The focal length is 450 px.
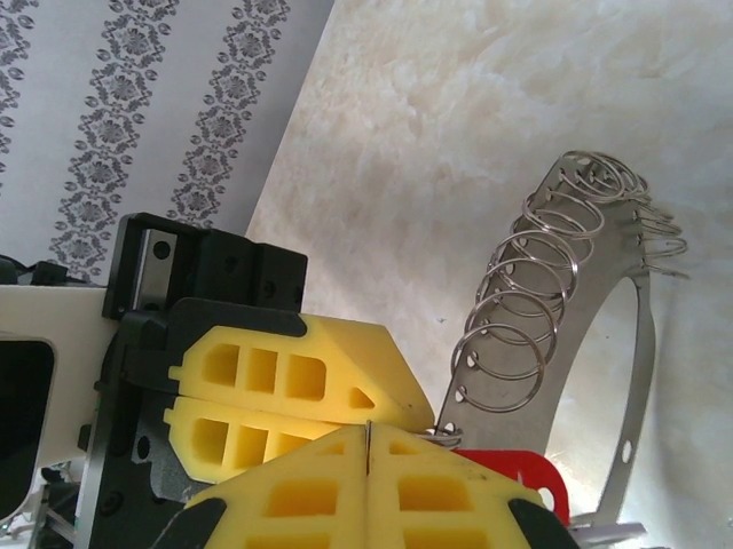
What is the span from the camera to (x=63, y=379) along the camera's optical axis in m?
0.12

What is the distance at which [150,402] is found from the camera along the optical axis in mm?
127

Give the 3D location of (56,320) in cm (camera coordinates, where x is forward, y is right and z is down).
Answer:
(12.2, -8.5, 1.1)

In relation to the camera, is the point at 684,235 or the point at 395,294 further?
the point at 395,294

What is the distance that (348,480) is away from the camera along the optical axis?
0.07 metres

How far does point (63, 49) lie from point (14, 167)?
0.532 feet

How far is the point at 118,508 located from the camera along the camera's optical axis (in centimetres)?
12.6

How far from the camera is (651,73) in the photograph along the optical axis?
0.720 feet

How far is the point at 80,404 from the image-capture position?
131mm

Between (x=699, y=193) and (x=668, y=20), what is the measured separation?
3.71 inches

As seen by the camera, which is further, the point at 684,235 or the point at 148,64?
the point at 148,64

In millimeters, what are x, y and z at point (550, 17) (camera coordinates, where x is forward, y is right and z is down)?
(279, 115, -164)

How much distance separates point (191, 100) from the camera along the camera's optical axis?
624 mm

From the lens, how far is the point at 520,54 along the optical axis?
29.4 cm

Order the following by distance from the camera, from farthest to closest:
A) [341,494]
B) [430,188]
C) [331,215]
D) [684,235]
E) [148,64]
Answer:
[148,64] → [331,215] → [430,188] → [684,235] → [341,494]

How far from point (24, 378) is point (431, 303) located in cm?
24.1

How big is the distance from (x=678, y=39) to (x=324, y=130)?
1.223 ft
